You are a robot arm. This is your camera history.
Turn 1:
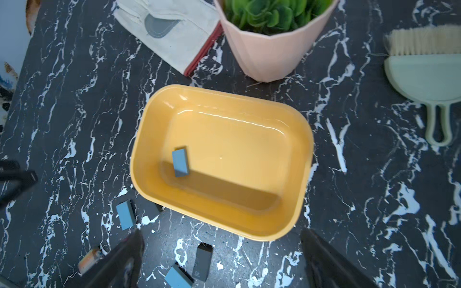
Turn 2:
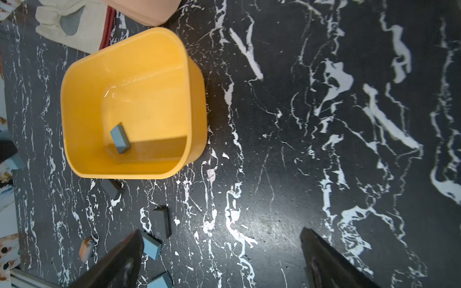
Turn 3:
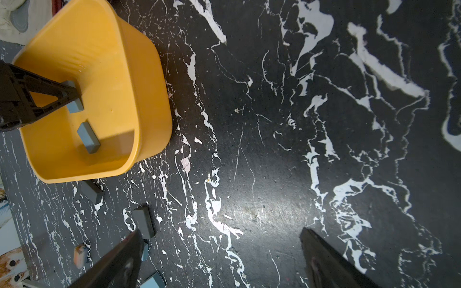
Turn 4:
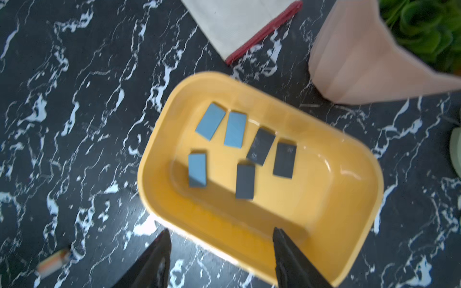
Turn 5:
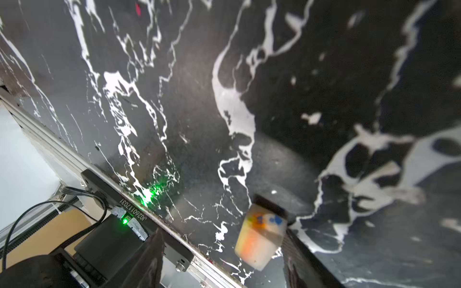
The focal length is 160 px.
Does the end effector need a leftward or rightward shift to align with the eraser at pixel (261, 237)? right
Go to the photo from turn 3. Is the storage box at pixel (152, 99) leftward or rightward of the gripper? left
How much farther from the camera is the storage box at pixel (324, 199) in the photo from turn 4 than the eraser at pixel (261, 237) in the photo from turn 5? 13.7 cm
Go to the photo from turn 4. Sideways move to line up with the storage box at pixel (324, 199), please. 13.7 cm right
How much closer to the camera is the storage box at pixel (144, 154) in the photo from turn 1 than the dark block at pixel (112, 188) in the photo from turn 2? 4.2 cm
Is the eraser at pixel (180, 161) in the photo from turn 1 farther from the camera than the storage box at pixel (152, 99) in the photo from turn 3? yes
